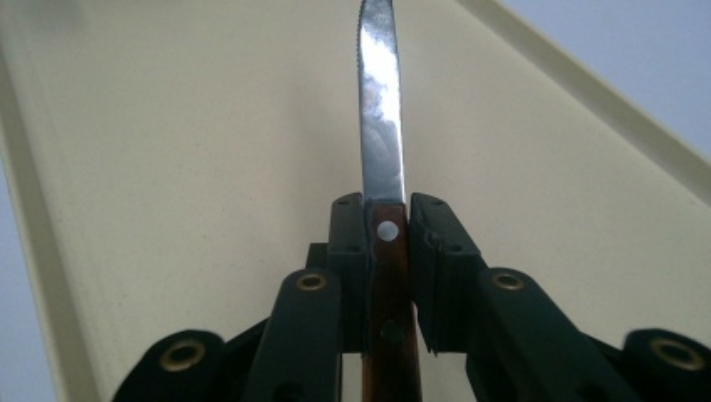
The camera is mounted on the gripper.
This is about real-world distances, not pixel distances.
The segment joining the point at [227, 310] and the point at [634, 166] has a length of 8 inches.
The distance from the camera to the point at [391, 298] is 3 inches.
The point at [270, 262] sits 6 inches from the camera.
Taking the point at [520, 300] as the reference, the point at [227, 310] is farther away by 3 inches.
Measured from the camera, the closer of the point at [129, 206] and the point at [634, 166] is the point at [129, 206].
